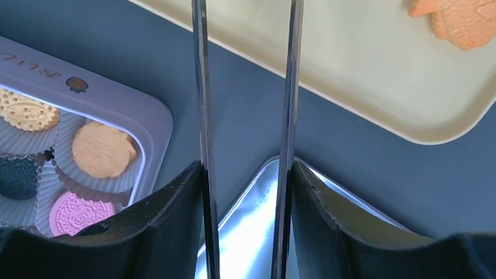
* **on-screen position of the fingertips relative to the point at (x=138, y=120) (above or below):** below
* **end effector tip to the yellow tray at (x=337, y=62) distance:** 4.4 in
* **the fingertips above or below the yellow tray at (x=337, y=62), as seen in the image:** below
